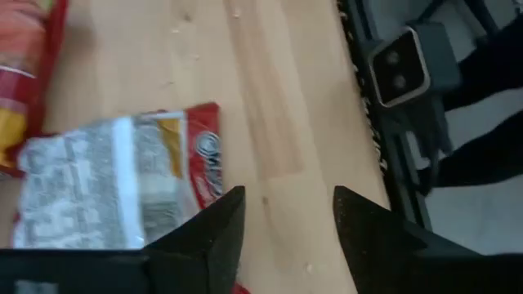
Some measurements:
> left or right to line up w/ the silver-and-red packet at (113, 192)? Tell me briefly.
Measured against the claw, the silver-and-red packet at (113, 192) lies left.
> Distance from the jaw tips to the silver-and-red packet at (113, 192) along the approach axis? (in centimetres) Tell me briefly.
To be level with the silver-and-red packet at (113, 192), the gripper must still advance 2.6 centimetres.
